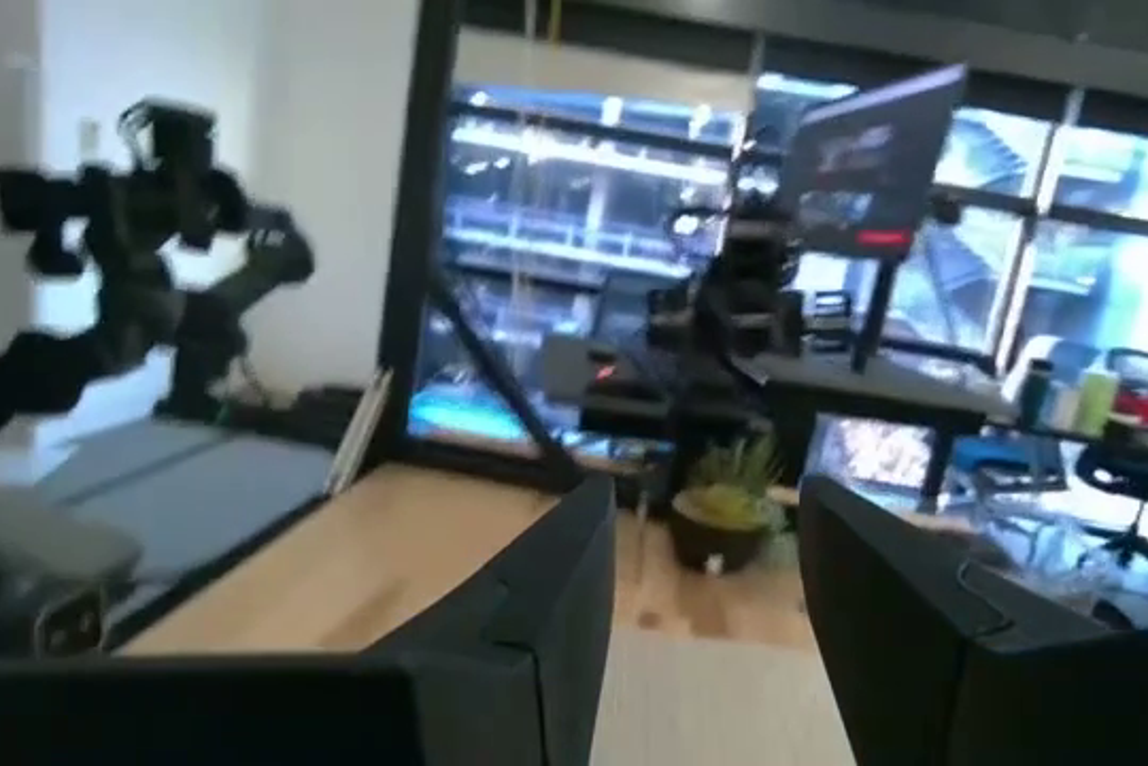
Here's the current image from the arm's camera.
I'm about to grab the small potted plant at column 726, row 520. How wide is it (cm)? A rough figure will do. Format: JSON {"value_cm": 10}
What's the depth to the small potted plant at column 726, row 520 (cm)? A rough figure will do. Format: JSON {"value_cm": 65}
